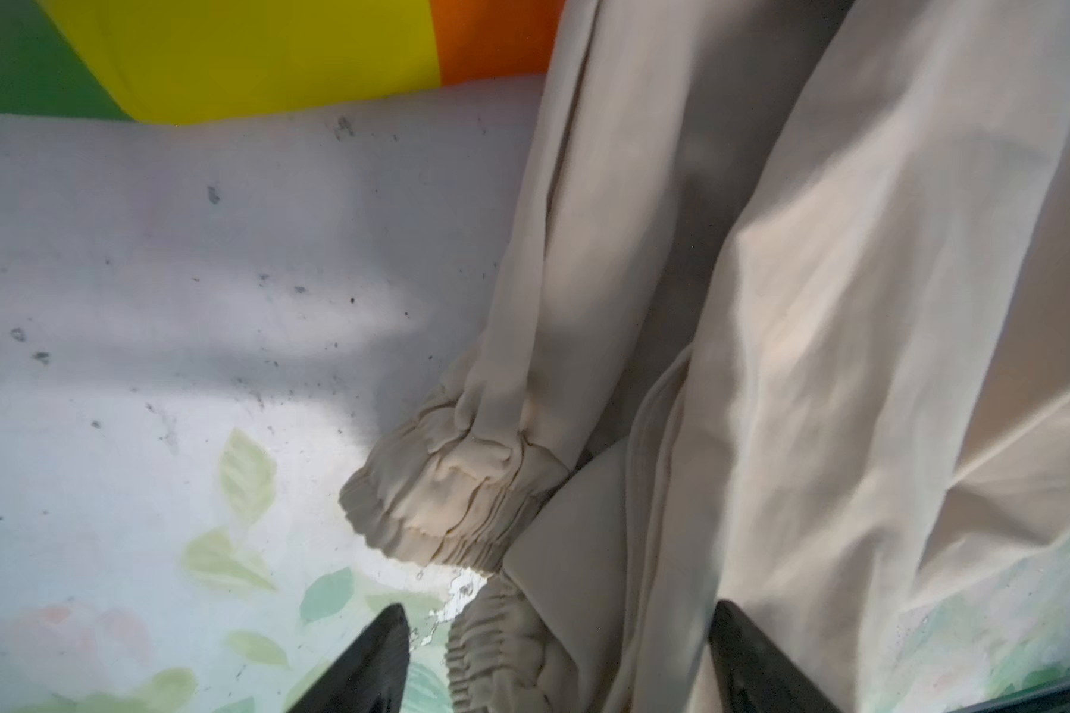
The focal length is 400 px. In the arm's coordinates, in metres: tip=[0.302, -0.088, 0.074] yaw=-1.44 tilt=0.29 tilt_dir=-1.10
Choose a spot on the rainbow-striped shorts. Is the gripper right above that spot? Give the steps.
Rainbow-striped shorts: at (278, 54)
Spot straight below the gripper: (527, 526)
Gap right in the image ≈ -0.046 m
Gap up in the image ≈ 0.112 m
Image right, in the arm's axes = (cos(yaw), sin(yaw)) = (cos(-1.44), sin(-1.44)) = (0.130, -0.991)
Image up, in the arm's axes = (-sin(yaw), cos(yaw)) = (0.991, 0.130)
Move = gap right * image right + gap up * image up = -0.046 * (0.130, -0.991) + 0.112 * (0.991, 0.130) = (0.105, 0.060) m
Target = tip + move = (0.302, -0.088) + (0.105, 0.060) = (0.407, -0.028) m
Length of the move = sqrt(0.105^2 + 0.060^2) = 0.121 m
Lined up (within 0.02 m)? 0.121 >= 0.02, so no
